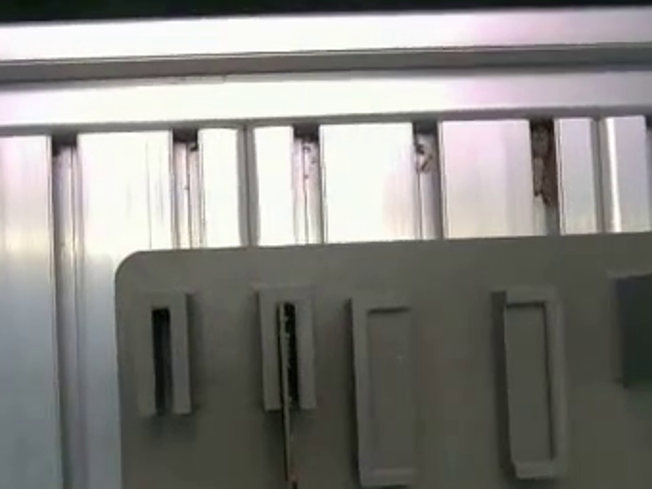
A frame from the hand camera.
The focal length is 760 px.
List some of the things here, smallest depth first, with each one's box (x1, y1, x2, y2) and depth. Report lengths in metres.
gray rectangular slot holder: [257, 286, 316, 412], 0.220 m
gray rectangular slot holder: [130, 293, 192, 418], 0.222 m
gray rectangular slot holder: [351, 295, 418, 489], 0.233 m
gray rectangular slot holder: [493, 288, 568, 479], 0.234 m

